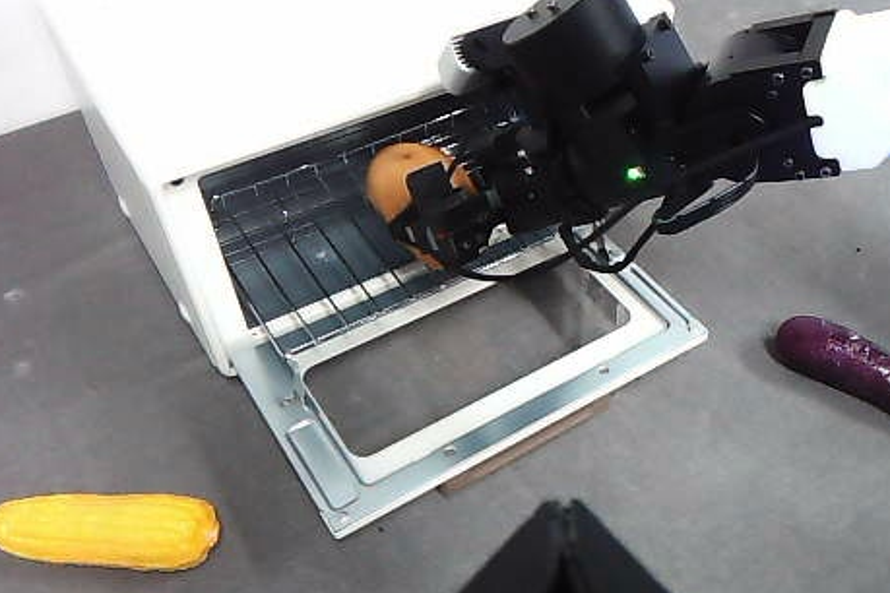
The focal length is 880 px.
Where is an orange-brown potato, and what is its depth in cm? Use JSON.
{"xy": [402, 181], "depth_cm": 58.4}
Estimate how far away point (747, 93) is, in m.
0.421
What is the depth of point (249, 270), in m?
0.643
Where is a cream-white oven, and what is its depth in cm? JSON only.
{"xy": [181, 22], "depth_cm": 54.5}
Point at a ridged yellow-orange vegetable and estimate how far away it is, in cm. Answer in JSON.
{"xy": [103, 531], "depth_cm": 51.8}
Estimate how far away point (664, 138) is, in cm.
44.9
